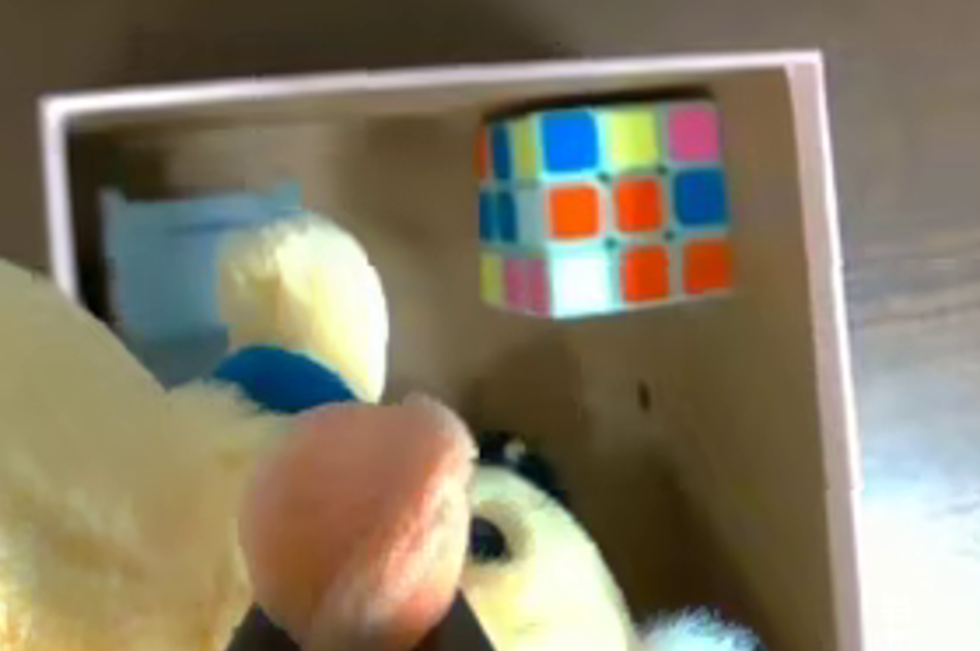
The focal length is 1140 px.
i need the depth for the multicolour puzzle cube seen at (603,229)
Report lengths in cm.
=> 31.3 cm.
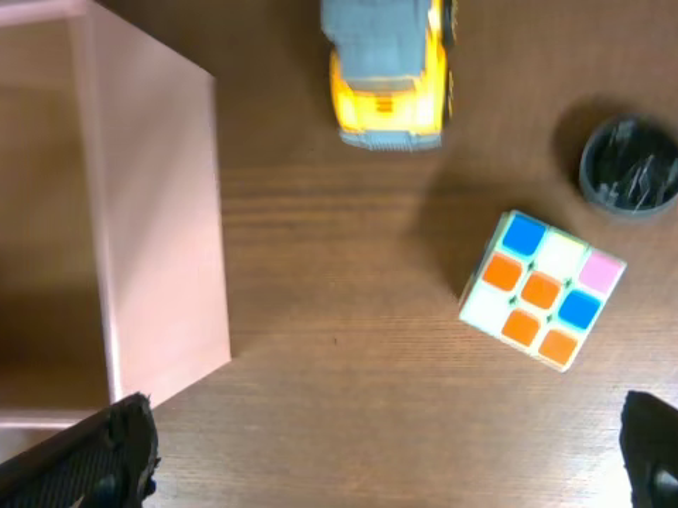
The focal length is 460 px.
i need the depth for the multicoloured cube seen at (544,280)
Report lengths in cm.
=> 21.1 cm.
